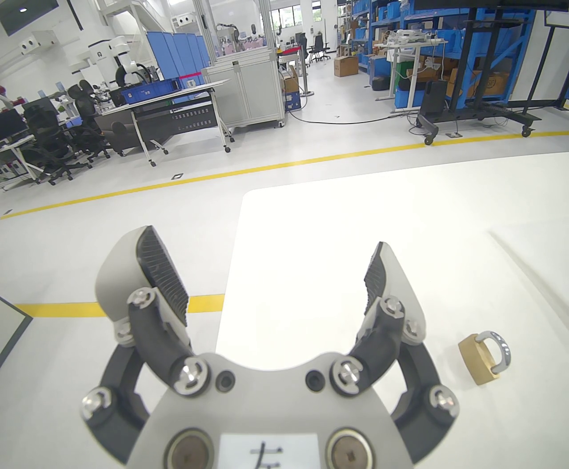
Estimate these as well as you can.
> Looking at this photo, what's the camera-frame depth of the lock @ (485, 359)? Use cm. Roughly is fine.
The camera is 20 cm from the lock @ (485, 359).
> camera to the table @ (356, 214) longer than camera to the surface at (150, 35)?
No
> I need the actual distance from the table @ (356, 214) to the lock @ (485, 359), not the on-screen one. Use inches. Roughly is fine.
11 in
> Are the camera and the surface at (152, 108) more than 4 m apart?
No
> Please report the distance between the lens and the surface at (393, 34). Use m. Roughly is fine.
2.39 m or so.
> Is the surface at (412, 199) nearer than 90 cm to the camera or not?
Yes
